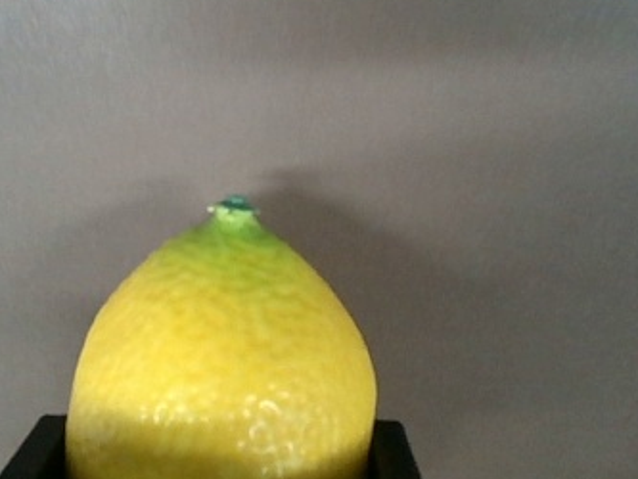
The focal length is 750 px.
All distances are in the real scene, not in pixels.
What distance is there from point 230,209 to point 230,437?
50 millimetres

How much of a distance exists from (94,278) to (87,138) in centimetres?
3.7

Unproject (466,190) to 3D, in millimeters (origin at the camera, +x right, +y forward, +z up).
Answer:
(36, 183, 12)

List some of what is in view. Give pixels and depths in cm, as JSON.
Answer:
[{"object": "lemon", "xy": [225, 361], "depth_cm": 13.0}]

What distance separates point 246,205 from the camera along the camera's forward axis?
159 millimetres

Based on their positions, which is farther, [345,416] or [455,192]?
[455,192]

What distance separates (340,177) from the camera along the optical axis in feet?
0.59

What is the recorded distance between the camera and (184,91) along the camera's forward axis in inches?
6.77

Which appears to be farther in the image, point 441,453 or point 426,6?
point 441,453

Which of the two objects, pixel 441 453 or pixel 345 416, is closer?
pixel 345 416

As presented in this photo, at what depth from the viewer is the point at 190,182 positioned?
18.0 cm

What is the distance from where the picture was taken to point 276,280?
0.14m

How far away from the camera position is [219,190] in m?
0.18

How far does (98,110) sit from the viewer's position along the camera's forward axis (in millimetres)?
173

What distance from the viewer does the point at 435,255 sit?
18.8cm

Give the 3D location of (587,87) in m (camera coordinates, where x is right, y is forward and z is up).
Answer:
(0.062, 0.175, 0.036)

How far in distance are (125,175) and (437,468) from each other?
0.381ft
